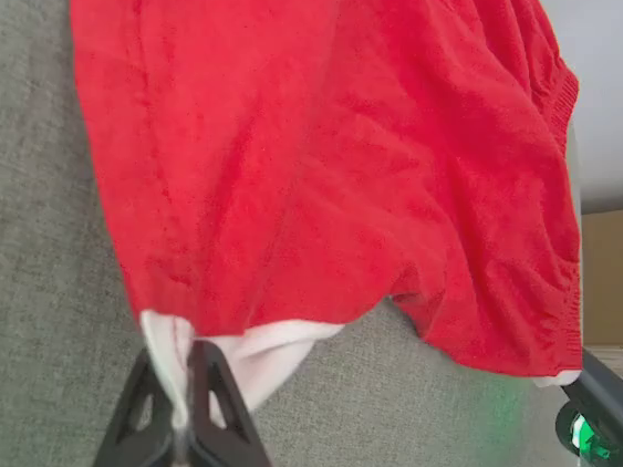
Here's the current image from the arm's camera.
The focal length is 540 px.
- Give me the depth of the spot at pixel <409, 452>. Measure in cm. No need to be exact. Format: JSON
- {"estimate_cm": 27}
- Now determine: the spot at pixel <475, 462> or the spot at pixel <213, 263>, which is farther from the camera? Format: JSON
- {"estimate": "spot at pixel <475, 462>"}
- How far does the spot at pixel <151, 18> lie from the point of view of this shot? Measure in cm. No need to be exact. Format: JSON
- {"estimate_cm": 14}
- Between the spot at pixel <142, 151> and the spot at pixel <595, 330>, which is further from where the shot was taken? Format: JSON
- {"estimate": "spot at pixel <595, 330>"}
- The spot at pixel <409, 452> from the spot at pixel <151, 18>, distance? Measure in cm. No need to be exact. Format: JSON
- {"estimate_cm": 23}
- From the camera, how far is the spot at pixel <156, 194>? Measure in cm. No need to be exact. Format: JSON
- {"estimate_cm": 13}
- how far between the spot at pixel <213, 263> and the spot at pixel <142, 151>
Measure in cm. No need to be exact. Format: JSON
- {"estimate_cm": 3}
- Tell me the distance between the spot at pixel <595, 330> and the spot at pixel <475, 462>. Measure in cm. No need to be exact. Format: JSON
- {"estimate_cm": 84}
